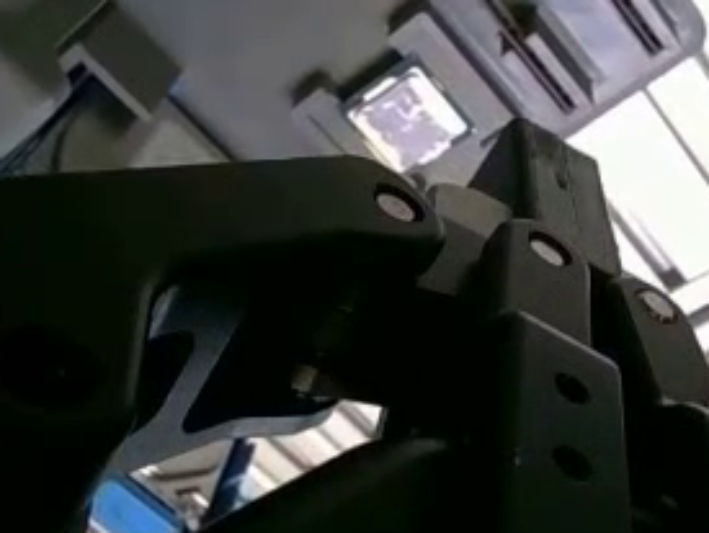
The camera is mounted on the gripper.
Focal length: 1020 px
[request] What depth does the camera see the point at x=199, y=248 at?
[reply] Somewhere near 97mm.
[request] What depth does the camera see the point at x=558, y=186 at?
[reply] Somewhere near 144mm.
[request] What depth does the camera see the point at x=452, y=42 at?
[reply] Somewhere near 348mm.
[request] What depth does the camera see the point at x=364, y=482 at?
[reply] Somewhere near 82mm.
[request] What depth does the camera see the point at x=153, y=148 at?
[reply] Somewhere near 360mm.
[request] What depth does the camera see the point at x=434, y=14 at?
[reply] Somewhere near 347mm.
